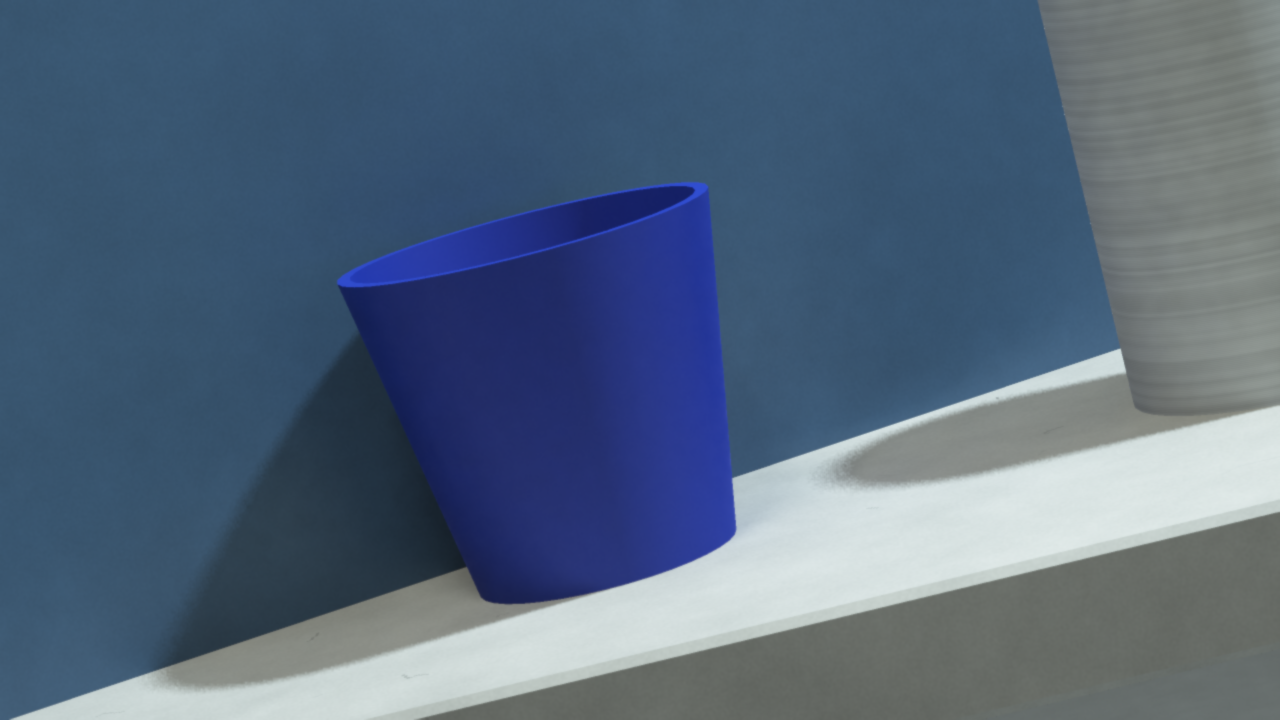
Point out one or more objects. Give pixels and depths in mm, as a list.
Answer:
- cup (562,388): 831 mm

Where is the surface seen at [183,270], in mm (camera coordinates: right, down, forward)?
(-105, -21, 883)

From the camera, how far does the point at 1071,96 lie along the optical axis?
0.88 meters

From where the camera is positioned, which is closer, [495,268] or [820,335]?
[495,268]

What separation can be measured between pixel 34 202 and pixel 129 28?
0.04 m

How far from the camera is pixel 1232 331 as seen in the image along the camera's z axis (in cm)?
85.8

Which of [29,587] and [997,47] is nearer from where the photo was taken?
[29,587]

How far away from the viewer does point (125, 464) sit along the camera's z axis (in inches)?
34.63

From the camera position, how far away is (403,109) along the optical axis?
90.1 cm

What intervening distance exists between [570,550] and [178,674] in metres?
0.10

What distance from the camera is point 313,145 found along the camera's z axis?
2.930 ft

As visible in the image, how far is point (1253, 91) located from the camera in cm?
84.6

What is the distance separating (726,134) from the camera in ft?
3.06

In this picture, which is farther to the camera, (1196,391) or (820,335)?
(820,335)

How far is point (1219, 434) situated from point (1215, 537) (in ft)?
0.26

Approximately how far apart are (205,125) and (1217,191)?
0.23m

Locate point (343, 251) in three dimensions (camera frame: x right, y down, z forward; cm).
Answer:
(-6.9, -2.5, 89.7)

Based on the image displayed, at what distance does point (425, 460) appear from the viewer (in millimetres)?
858
